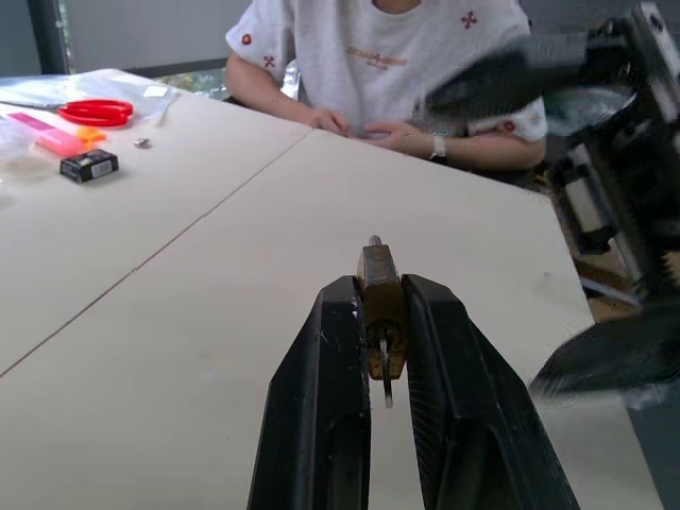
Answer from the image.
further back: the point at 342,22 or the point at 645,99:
The point at 342,22
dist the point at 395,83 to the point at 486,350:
76 cm
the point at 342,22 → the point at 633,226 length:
72 cm
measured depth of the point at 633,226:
14 cm
